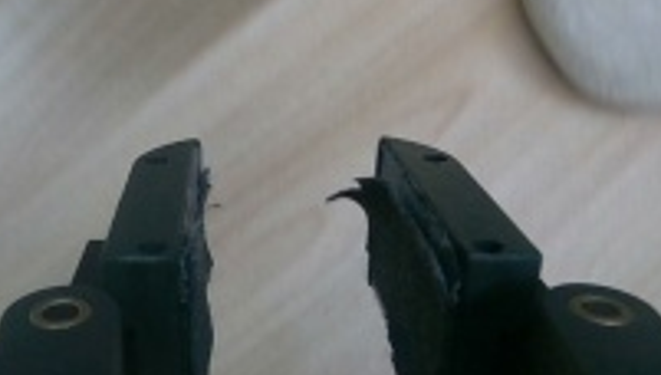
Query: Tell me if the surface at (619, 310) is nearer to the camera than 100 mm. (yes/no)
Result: yes
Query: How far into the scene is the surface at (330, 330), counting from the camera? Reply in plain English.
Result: 173 mm or so.
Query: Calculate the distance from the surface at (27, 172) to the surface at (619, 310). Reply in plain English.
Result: It's about 132 mm.
